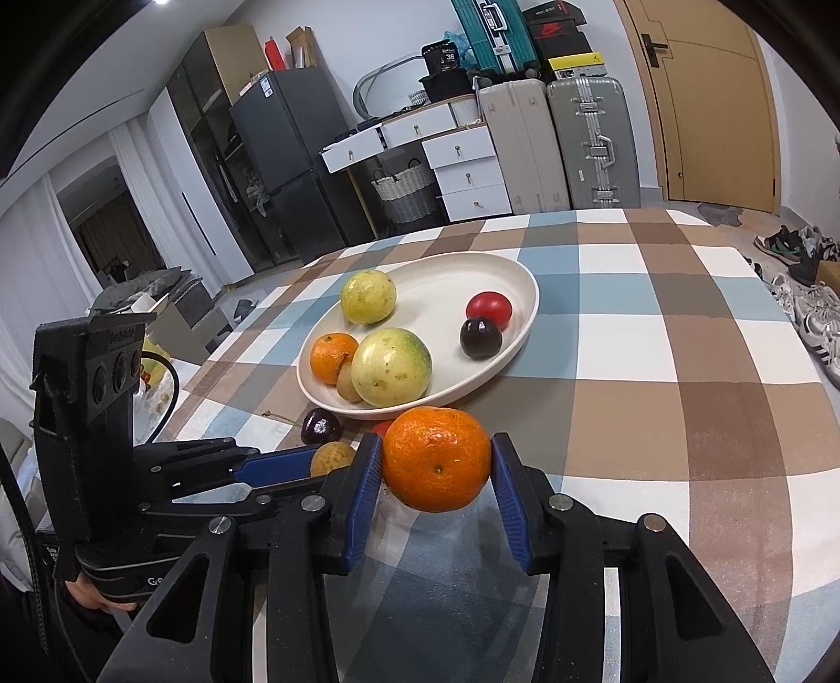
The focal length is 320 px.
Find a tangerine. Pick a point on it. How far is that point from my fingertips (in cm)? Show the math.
Where the fingertips would meet: at (438, 451), depth ~ 12.9 cm
Tangerine: at (436, 465), depth ~ 10.9 cm
Ahead = object depth - fingertip depth = 10.9 - 12.9 = -2.0 cm
Right of the fingertips ~ -0.1 cm
Down from the fingertips ~ -0.1 cm
Total distance = sqrt(ahead**2 + right**2 + down**2) = sqrt((-2.0)**2 + (-0.1)**2 + (-0.1)**2) = 2.0 cm
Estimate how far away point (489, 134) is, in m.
1.716
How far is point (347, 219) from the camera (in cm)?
258.0
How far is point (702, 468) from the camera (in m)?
0.134
